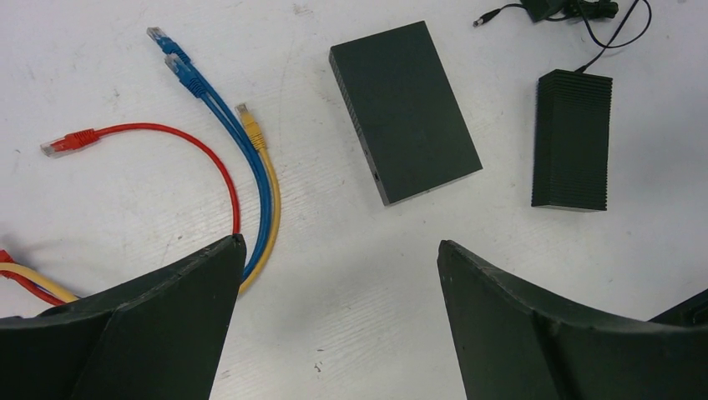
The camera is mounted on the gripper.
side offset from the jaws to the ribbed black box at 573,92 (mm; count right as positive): +228
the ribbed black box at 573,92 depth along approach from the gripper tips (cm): 24.0
